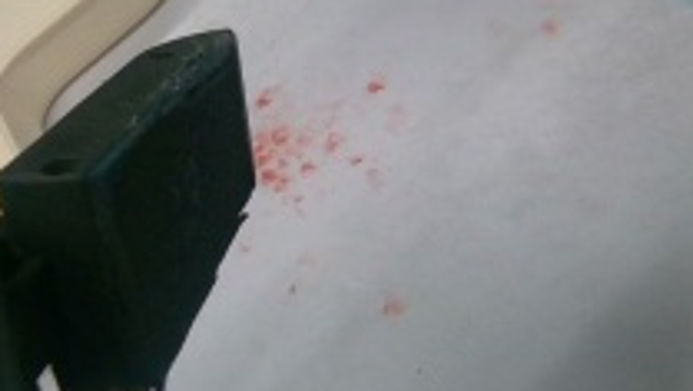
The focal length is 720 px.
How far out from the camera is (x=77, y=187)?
76 mm

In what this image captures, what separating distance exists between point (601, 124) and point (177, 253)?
0.094m

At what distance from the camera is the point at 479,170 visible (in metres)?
0.155

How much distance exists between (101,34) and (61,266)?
0.164 m

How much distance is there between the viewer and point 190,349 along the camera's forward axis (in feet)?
0.550

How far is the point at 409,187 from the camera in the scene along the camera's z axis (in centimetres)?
16.1

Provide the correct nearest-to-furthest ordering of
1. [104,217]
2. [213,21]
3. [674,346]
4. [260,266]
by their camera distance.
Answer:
1. [104,217]
2. [674,346]
3. [260,266]
4. [213,21]

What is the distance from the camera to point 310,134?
0.182 m

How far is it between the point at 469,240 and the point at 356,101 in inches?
2.01

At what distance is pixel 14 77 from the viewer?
0.219 m

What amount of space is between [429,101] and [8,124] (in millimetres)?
112

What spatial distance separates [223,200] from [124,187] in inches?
1.01

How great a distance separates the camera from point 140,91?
93 millimetres

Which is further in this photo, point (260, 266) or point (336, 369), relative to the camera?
point (260, 266)

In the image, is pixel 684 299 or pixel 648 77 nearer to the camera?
pixel 684 299

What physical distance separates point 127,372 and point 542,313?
0.254 feet

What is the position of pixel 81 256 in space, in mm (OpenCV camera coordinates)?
(-26, 6, 79)

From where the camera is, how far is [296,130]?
18.4 centimetres

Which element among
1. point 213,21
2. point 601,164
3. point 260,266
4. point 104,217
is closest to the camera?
point 104,217

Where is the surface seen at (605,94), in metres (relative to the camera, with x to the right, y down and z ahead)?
(0.056, -0.022, 0.149)

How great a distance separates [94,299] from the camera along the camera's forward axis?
0.081 meters

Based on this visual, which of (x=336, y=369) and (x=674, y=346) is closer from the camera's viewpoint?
(x=674, y=346)

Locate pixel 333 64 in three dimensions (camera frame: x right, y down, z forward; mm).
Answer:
(-3, -34, 190)
